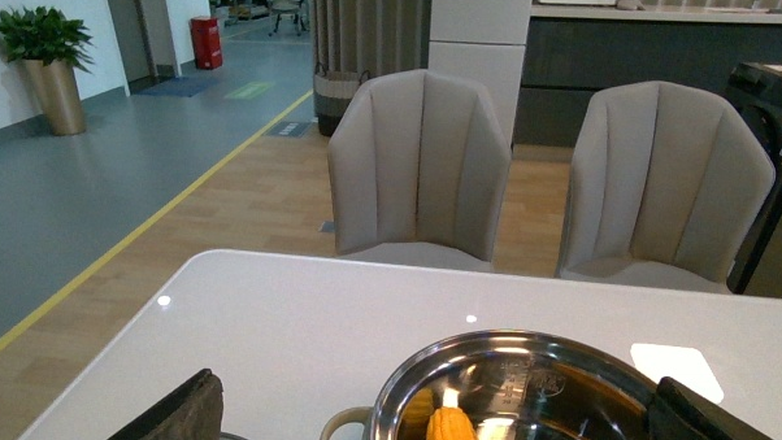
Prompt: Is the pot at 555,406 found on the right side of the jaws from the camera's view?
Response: yes

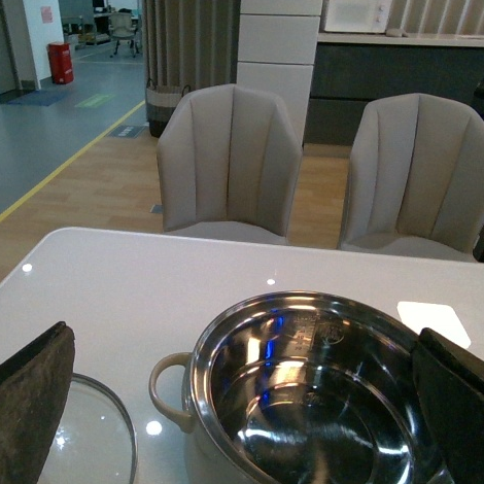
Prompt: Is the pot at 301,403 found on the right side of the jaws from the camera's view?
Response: yes

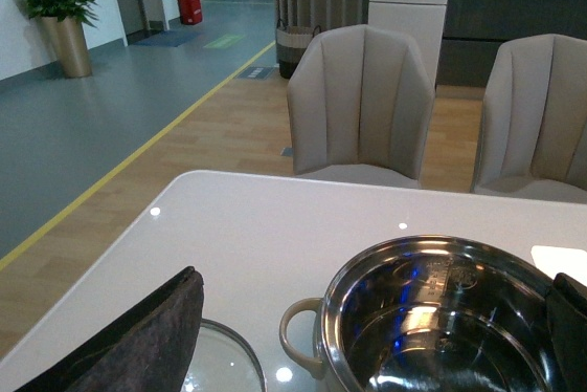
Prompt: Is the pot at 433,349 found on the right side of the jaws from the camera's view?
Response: yes

